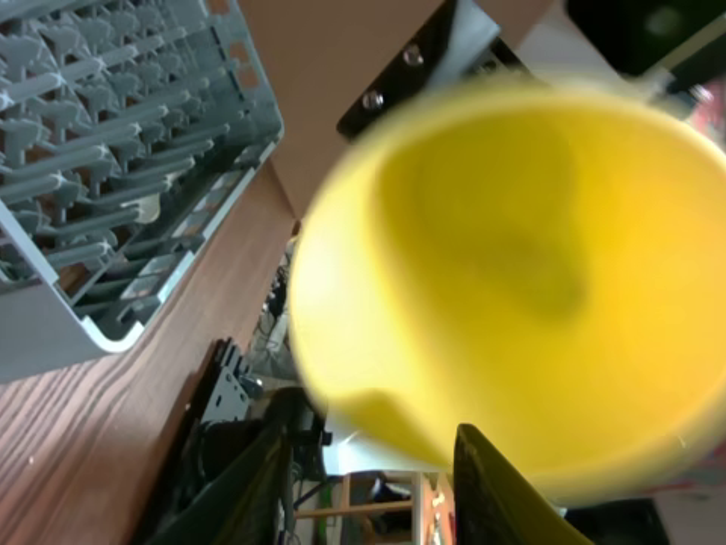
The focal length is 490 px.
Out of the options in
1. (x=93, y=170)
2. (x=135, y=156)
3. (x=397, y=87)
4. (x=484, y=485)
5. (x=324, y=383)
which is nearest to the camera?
(x=484, y=485)

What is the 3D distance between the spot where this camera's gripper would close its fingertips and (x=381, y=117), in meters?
0.131

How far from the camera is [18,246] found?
27.4 cm

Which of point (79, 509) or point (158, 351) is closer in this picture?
point (79, 509)

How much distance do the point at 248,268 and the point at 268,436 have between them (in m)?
0.665

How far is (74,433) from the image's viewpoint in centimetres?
39.8

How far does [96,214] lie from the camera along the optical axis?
0.443 metres

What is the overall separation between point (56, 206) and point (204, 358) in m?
0.245

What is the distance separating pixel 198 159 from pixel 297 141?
276 mm

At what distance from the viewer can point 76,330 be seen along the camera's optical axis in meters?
0.306

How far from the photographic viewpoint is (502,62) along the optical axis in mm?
190

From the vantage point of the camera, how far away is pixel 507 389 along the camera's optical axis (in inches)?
5.93

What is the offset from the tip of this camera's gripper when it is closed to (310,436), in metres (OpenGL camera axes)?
(-0.049, -0.116, -0.355)

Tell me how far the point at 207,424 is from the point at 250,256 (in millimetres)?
289

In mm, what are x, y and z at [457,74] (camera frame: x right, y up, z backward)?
(36, 74, -183)

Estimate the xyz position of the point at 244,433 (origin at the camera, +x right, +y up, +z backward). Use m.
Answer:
(-0.119, -0.162, -0.494)

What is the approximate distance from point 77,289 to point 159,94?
0.259m

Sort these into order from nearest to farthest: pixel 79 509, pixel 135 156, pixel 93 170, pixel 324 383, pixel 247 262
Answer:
pixel 324 383
pixel 79 509
pixel 93 170
pixel 135 156
pixel 247 262

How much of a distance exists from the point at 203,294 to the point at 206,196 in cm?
14.2

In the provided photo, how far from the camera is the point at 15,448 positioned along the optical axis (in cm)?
35.1

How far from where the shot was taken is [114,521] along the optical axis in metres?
0.418

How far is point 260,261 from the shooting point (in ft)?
2.539

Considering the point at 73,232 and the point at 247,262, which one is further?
the point at 247,262

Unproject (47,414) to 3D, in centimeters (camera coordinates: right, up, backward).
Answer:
(-24.2, -10.9, -37.9)

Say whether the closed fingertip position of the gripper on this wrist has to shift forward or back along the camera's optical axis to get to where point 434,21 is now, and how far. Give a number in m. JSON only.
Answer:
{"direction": "forward", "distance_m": 0.078}

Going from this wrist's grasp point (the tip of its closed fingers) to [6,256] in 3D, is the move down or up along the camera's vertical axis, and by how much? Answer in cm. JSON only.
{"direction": "up", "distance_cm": 4.3}

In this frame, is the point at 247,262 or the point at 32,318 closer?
the point at 32,318
